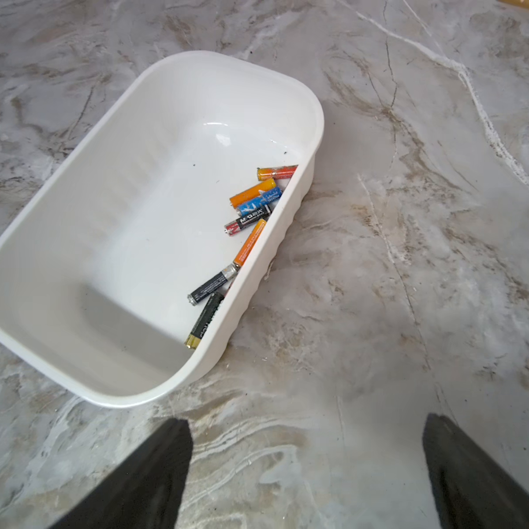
### Does reaching the blue battery at (242, 210) mean moving the hand left or right?
left

### Does reaching the worn reddish battery at (281, 173) mean moving the hand left or right?
left

### On the wrist camera, does the arm need to shift up or down to be pointed dead at the blue battery at (242, 210)?
up

